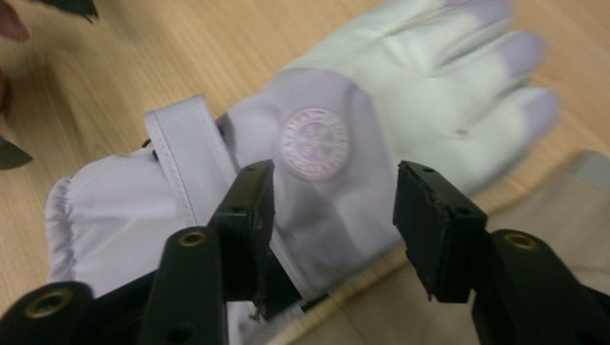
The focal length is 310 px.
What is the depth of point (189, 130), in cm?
11.1
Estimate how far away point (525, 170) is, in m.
0.20
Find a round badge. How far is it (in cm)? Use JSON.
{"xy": [314, 145], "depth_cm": 10.7}
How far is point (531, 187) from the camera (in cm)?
19.2
